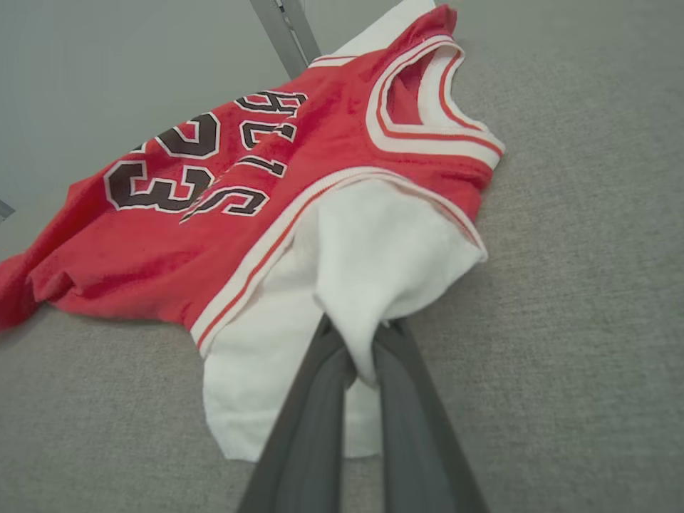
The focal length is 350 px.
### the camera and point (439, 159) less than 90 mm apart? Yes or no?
no

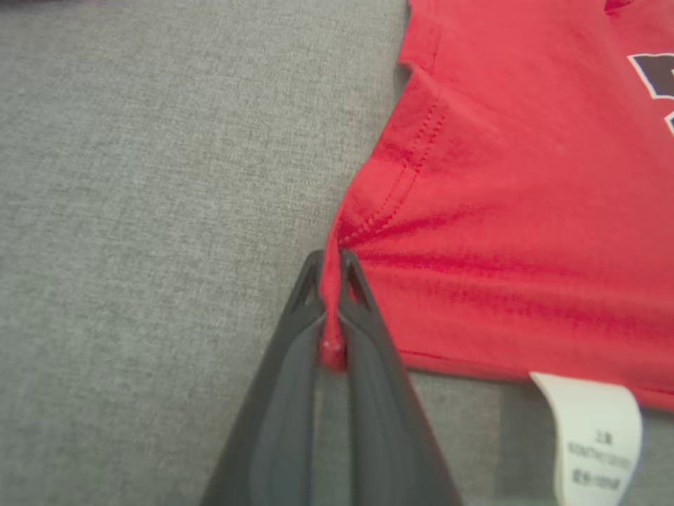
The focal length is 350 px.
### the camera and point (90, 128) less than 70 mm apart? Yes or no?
no

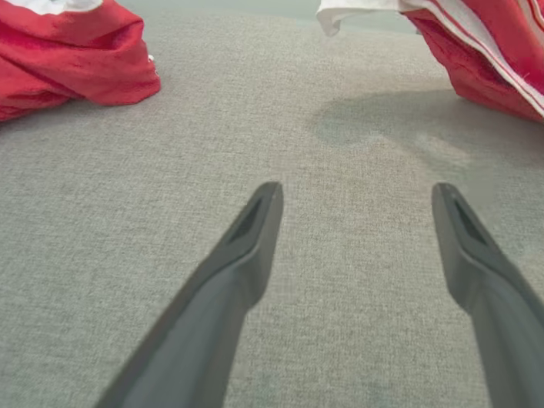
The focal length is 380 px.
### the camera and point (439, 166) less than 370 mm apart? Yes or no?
yes

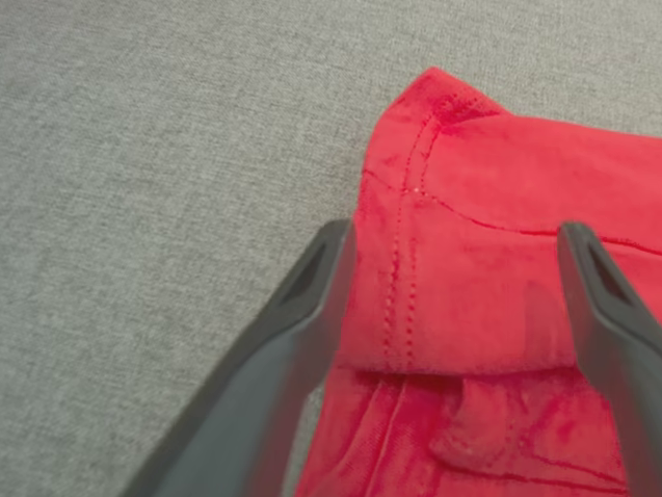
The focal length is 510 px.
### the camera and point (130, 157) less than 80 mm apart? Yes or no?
no

